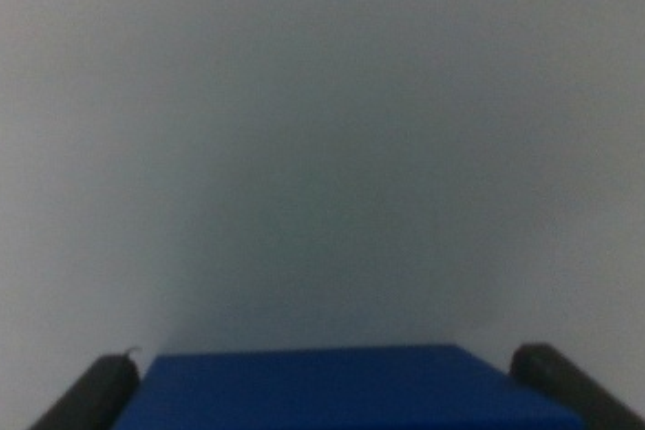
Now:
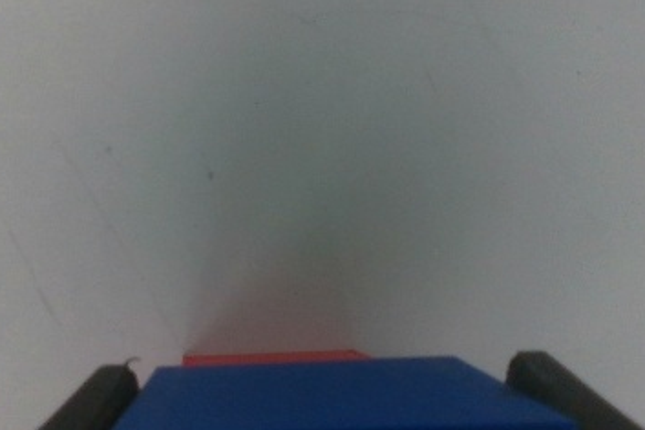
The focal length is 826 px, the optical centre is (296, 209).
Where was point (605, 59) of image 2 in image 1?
out of view
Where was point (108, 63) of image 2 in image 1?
out of view
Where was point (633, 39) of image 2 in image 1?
out of view
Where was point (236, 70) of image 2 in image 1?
out of view
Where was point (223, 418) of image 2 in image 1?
on the gripper
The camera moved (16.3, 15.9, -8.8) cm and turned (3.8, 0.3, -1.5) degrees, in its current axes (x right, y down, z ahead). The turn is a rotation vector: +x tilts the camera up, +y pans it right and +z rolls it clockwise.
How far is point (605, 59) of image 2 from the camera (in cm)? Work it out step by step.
Match in image 1: out of view, so can't triangulate
Estimated depth: about 25.2 cm
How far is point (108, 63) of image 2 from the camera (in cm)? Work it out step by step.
Match in image 1: out of view, so can't triangulate
Estimated depth: about 23.3 cm
